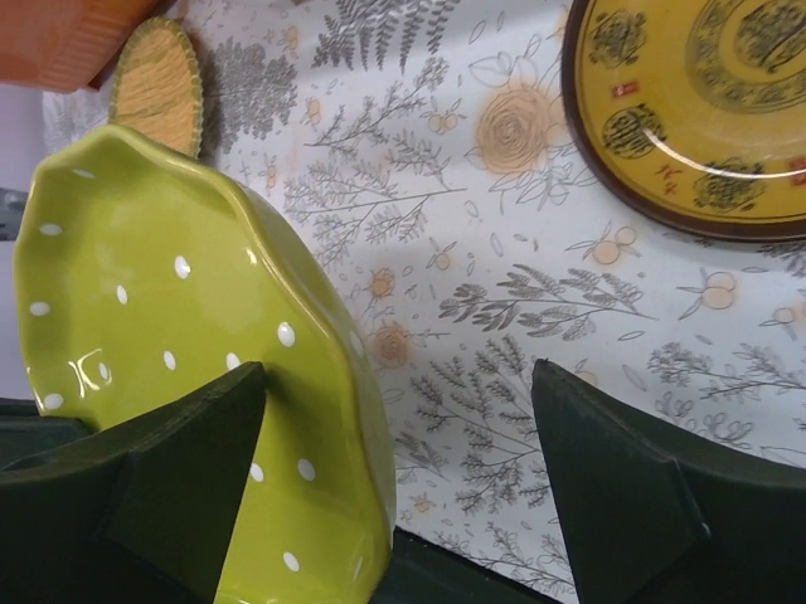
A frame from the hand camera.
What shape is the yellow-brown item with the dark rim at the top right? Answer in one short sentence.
It looks round, though part of it is out of view.
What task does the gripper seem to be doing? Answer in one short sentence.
It seems to be moving a green plate with white dots over a patterned surface.
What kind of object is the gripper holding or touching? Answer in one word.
Plate
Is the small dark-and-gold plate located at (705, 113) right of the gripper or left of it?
Right
